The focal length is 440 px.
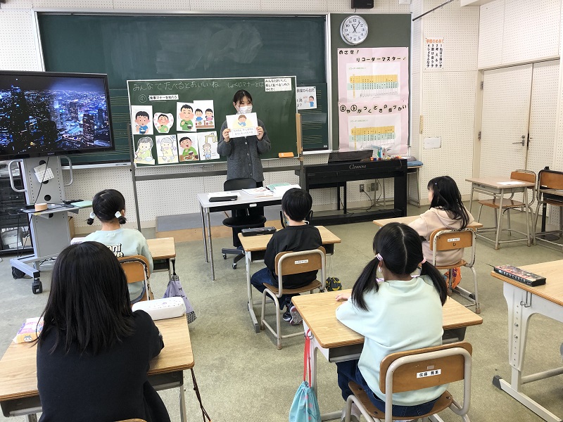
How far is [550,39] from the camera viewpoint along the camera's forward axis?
5.54 m

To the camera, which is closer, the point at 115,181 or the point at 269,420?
the point at 269,420

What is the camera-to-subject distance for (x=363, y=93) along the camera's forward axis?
6.48 meters

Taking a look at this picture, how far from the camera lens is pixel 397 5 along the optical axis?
21.3 feet

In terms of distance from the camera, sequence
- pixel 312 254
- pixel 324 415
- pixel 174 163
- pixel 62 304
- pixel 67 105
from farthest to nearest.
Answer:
pixel 174 163, pixel 67 105, pixel 312 254, pixel 324 415, pixel 62 304

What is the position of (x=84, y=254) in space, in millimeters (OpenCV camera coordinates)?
(-567, 125, 1261)

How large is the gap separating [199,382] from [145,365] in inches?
52.8

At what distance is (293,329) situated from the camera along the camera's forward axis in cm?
315

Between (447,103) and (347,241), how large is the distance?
313 centimetres

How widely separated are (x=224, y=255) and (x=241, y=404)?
8.41ft

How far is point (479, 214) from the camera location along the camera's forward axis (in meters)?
5.38

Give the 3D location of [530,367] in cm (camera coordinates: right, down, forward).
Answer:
(147, 92, 258)

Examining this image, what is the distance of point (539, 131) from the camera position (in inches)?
234

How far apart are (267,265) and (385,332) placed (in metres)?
1.43

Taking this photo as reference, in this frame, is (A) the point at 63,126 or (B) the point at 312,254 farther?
(A) the point at 63,126

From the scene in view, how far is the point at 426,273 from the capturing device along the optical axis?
1.71 m

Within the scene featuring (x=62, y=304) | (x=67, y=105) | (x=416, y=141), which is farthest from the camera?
(x=416, y=141)

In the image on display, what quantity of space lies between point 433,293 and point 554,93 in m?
5.34

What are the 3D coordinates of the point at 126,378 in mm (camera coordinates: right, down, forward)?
(-448, 483, 1263)

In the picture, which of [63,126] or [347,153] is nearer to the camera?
[63,126]

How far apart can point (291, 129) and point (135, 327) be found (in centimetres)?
497

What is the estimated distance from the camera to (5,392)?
136 centimetres

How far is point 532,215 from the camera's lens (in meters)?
5.44
